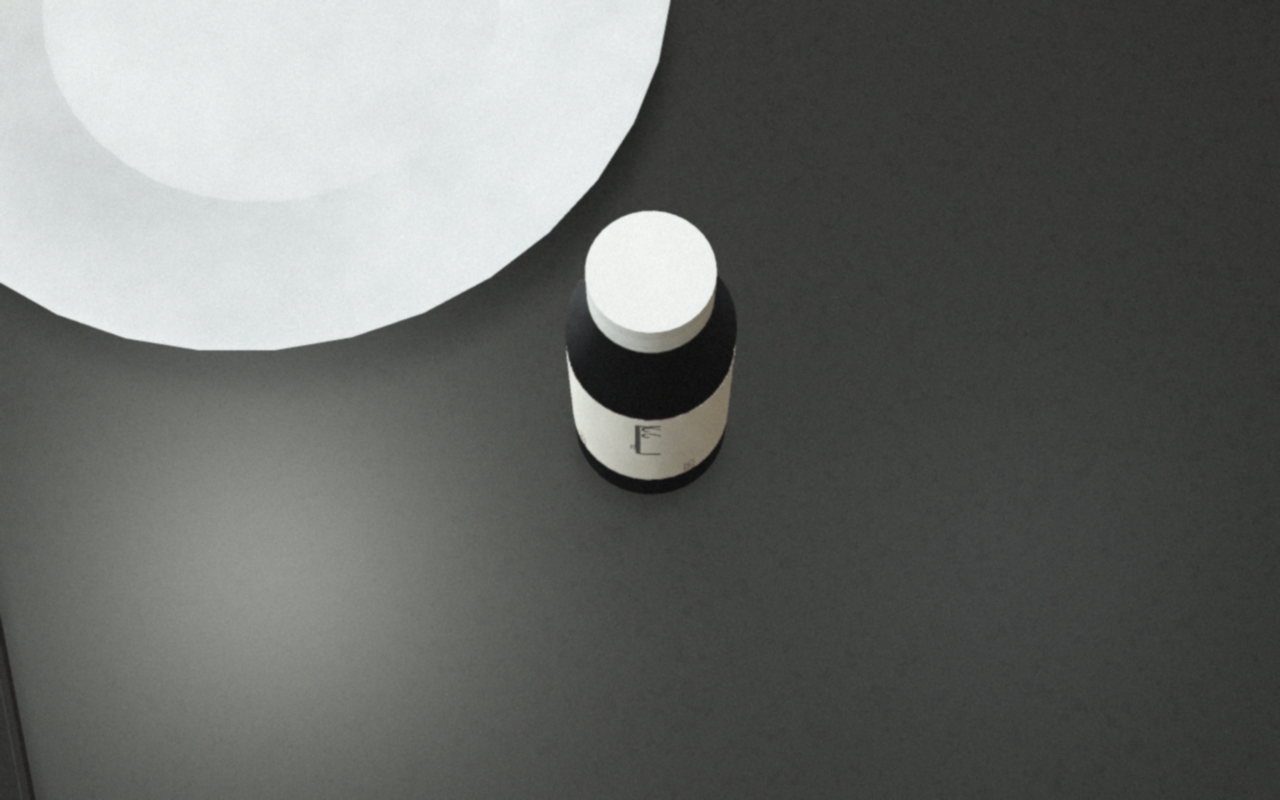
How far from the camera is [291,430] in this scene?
0.543 m

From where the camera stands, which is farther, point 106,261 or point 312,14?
point 312,14

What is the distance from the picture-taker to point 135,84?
0.574 m

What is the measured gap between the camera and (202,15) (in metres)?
0.582

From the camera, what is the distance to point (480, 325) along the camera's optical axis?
0.553 m

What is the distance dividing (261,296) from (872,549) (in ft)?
0.606

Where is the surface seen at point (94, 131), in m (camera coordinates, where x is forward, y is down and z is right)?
(0.569, -0.079, -0.161)

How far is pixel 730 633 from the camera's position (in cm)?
52.4

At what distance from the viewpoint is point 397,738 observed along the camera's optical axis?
51.5 cm

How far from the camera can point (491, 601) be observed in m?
0.527

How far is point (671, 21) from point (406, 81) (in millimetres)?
82

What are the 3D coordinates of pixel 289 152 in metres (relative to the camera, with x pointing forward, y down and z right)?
(0.567, -0.073, -0.103)

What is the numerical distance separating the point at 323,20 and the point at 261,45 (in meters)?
0.020

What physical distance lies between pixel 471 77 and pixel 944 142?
142 mm

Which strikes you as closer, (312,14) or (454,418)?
(454,418)

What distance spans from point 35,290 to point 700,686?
0.215 meters

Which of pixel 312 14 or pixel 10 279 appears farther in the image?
pixel 312 14

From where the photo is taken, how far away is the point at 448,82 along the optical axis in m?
0.574

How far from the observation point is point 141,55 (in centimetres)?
57.8

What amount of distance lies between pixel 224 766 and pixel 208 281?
13.5 cm

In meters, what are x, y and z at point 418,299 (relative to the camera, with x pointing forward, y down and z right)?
(0.538, -0.028, -0.062)
